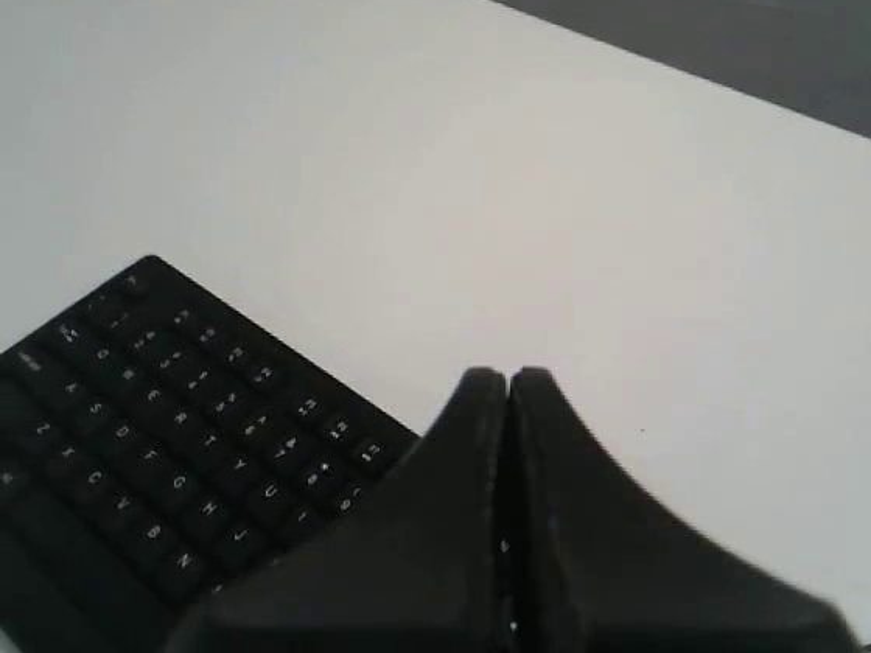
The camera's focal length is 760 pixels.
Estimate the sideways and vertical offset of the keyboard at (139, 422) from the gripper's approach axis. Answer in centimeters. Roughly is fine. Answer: Move the gripper 15 cm left and 11 cm down.
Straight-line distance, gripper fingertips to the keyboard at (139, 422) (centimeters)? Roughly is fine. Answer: 27 cm, roughly.
